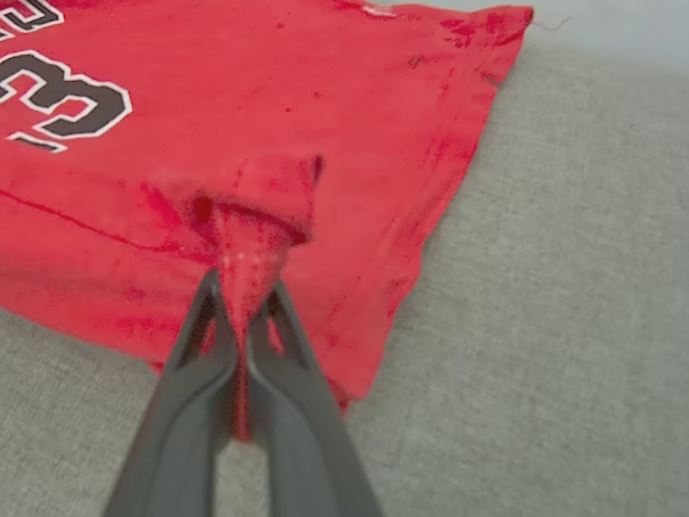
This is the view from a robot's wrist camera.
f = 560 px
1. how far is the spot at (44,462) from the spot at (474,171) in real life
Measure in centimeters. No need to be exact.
20 centimeters.
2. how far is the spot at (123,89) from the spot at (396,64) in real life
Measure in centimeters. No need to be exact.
13 centimeters.
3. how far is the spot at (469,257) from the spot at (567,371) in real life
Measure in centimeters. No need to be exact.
5 centimeters.
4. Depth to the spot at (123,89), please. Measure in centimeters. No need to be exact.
25 centimeters.
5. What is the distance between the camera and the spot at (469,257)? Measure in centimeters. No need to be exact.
23 centimeters.
